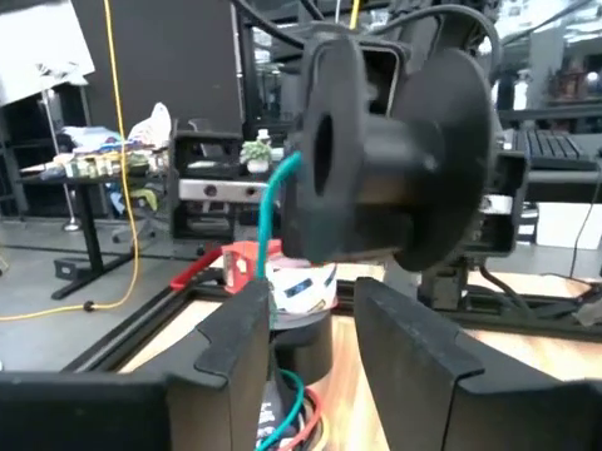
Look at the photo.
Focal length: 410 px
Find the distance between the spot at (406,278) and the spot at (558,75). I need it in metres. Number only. 3.67
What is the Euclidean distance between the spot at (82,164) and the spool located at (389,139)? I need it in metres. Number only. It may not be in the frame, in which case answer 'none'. 2.36
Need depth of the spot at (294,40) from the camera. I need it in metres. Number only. 0.27
